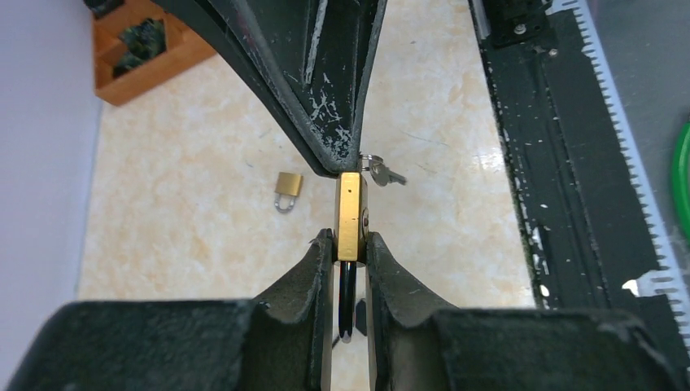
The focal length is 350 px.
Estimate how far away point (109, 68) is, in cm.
67.6
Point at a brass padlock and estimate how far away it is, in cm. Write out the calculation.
Location: (288, 185)
Endpoints: (283, 213), (291, 173)
Size in pixels = √((291 − 283)² + (213 − 173)²) = 41 px
Actual size ≈ 5.9 cm
Distance = focal length × actual size ÷ size in pixels = 350 × 5.9 ÷ 41 = 50.4 cm
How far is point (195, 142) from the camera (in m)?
0.596
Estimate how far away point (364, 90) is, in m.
0.136
